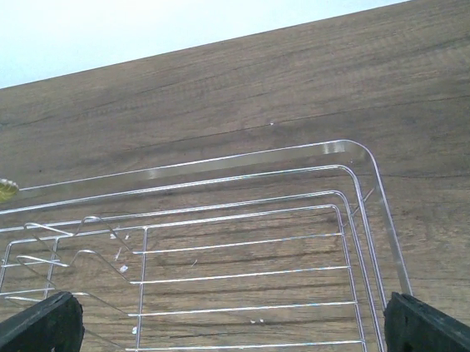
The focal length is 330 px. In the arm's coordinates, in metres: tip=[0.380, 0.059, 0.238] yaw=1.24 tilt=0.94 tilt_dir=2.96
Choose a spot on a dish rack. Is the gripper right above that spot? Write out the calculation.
Dish rack: pixel (228, 275)
Going straight down, the gripper lands at: (284, 350)
Gap right in the picture ≈ -0.052 m
Gap up in the picture ≈ 0.070 m
Picture right, in the arm's axes = (cos(yaw), sin(yaw)) = (cos(1.24), sin(1.24)) = (0.325, 0.946)
Picture up, in the arm's axes = (-sin(yaw), cos(yaw)) = (-0.946, 0.325)
Move = gap right × picture right + gap up × picture up = -0.052 × (0.325, 0.946) + 0.070 × (-0.946, 0.325) = (-0.083, -0.026) m
New position = tip + move = (0.380, 0.059) + (-0.083, -0.026) = (0.297, 0.033) m
Length of the move = √((-0.083)² + (-0.026)²) = 0.087 m
Lined up (within 0.02 m)? 0.087 ≥ 0.02, so no
